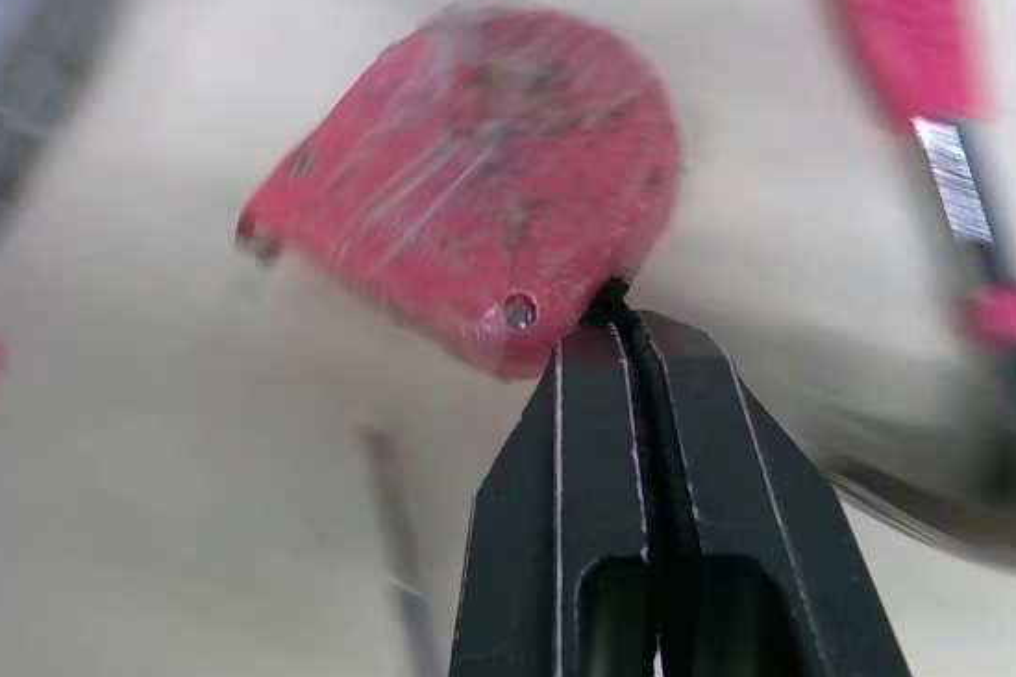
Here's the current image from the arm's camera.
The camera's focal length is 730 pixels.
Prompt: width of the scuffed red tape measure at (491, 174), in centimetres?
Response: I'd put it at 5.3 centimetres.

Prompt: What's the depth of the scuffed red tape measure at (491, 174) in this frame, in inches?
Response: Roughly 4.1 inches.

